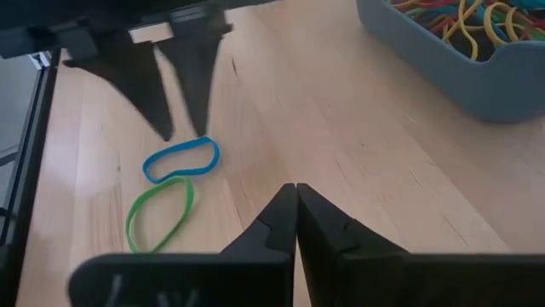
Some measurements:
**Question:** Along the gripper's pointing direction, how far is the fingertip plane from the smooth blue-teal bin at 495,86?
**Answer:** 0.069m

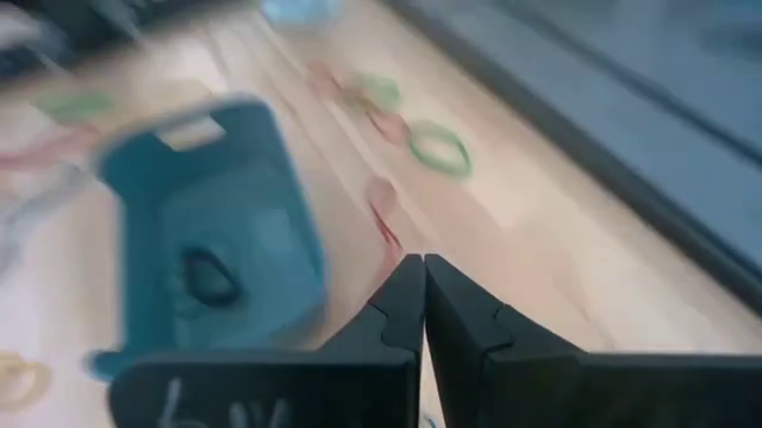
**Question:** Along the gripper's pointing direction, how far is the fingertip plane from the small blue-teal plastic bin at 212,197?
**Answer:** 0.244m

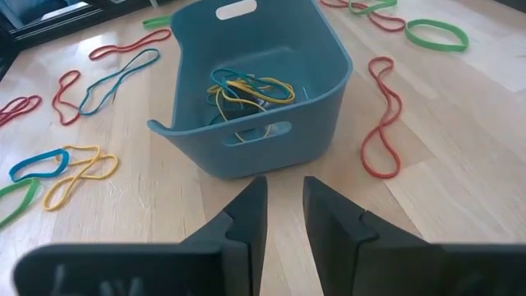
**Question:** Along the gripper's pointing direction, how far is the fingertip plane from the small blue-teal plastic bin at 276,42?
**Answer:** 0.255m

